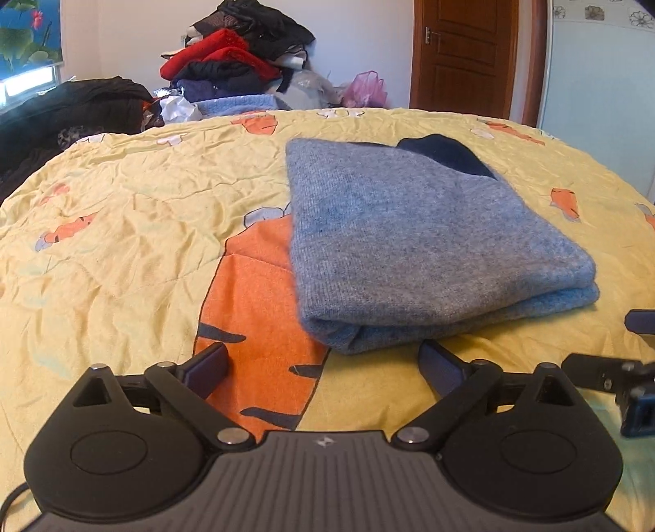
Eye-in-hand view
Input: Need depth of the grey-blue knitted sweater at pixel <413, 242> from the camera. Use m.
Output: 0.181
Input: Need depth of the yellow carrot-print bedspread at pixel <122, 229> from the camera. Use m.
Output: 0.229
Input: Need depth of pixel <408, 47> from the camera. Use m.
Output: 1.763
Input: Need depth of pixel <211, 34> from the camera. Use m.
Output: 1.284
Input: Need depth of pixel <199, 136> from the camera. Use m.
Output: 0.448
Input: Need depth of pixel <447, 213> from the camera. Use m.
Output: 0.198
